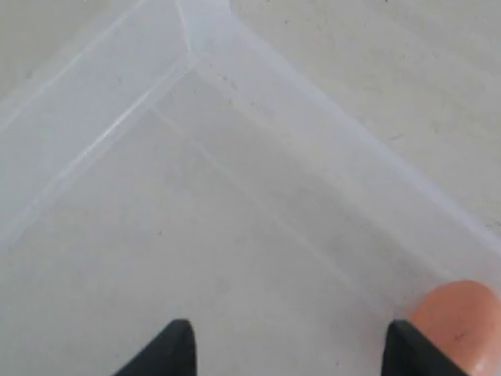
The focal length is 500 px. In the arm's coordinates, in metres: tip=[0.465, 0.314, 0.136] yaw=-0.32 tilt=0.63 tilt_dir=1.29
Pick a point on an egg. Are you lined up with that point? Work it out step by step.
Egg: at (460, 316)
Spot straight below the gripper: (296, 358)
Gap right in the image ≈ 0.068 m
Gap up in the image ≈ 0.017 m
Image right, in the arm's axes = (cos(yaw), sin(yaw)) = (cos(-0.32), sin(-0.32)) = (0.949, -0.315)
Image up, in the arm's axes = (-sin(yaw), cos(yaw)) = (0.315, 0.949)
Move = gap right × image right + gap up × image up = 0.068 × (0.949, -0.315) + 0.017 × (0.315, 0.949) = (0.070, -0.005) m
New position = tip + move = (0.465, 0.314) + (0.070, -0.005) = (0.535, 0.309) m
Length of the move = √(0.070² + (-0.005)²) = 0.070 m
Lined up (within 0.02 m)? 0.070 ≥ 0.02, so no
